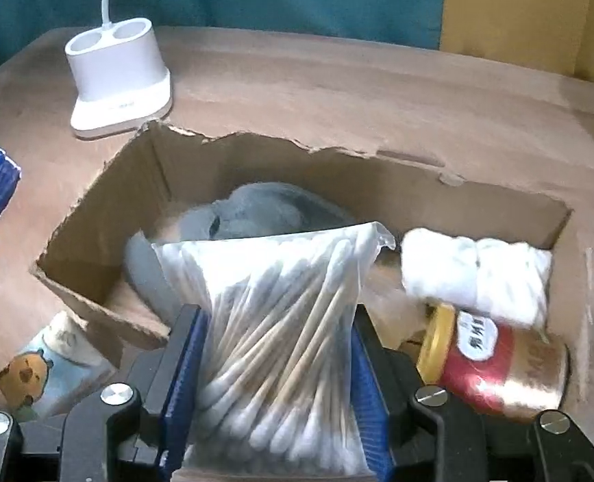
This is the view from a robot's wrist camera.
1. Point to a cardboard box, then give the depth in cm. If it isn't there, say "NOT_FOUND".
(x=112, y=196), 23.0 centimetres
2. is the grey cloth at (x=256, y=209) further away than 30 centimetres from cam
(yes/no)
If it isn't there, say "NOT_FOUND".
No
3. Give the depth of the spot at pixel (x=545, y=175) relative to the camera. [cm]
29.0
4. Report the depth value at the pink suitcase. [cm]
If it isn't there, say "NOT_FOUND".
NOT_FOUND
